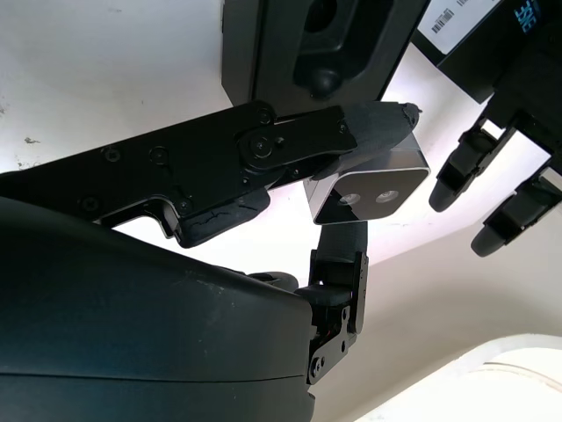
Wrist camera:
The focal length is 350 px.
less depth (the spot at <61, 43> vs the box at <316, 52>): The spot at <61, 43>
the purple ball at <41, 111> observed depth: Not visible
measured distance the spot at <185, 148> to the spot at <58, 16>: 4.4 inches
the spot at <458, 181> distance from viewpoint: 12.1 inches
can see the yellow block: No
